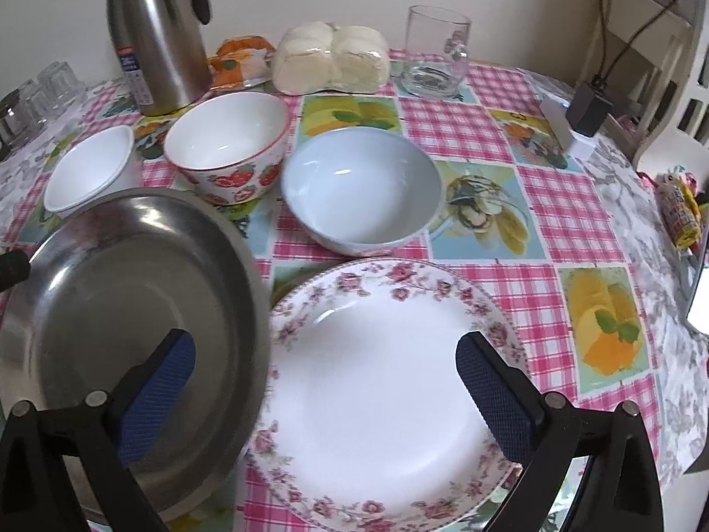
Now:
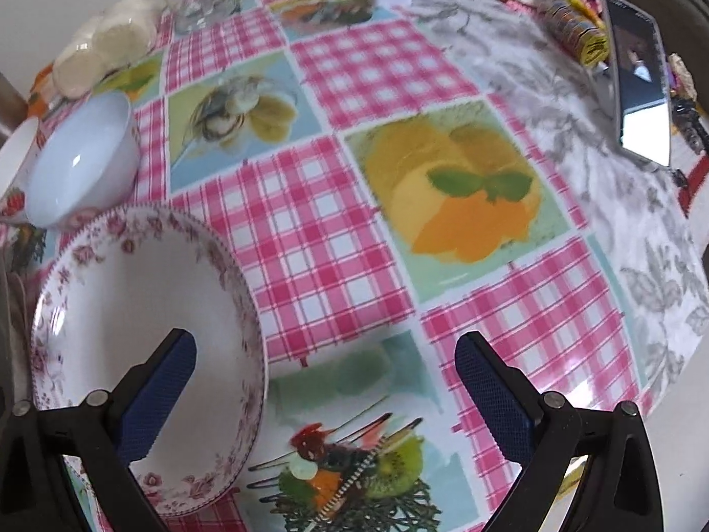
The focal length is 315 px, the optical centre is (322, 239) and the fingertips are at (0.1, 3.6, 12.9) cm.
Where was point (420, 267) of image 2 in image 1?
[584, 372]
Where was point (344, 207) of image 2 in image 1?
[555, 321]
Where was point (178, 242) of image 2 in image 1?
[456, 310]
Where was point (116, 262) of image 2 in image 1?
[379, 301]
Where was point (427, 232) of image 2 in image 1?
[590, 351]
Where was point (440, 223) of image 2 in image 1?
[596, 347]
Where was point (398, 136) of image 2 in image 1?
[584, 281]
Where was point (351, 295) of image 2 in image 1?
[551, 380]
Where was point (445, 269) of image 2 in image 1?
[595, 376]
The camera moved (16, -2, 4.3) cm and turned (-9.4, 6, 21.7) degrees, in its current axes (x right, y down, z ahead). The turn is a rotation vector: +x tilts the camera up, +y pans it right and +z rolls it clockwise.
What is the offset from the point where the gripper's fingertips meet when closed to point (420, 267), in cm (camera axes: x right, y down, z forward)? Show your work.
Match in image 1: (584, 372)
Lens distortion: too large to triangulate
Depth by eye ≈ 15.8 cm
Right of the camera ≈ 5.1 cm
Down from the camera ≈ 1.4 cm
From the fingertips = (right, down, depth) - fingertips = (5.1, 1.4, 15.8) - (0.1, 3.6, 12.9) = (5.0, -2.2, 2.9) cm
Between the fingers? no
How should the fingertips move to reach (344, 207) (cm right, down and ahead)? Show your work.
Match in image 1: (555, 321)
Lens distortion: too large to triangulate
Depth by eye ≈ 17.7 cm
Right of the camera = (x - centre x) · depth / focal length = (344 - 322) · 17.7 / 315 = 1.2 cm
Down from the camera = (y - centre y) · depth / focal length = (207 - 239) · 17.7 / 315 = -1.8 cm
From the fingertips = (right, down, depth) - fingertips = (1.2, -1.8, 17.7) - (0.1, 3.6, 12.9) = (1.1, -5.4, 4.8) cm
Between the fingers? no
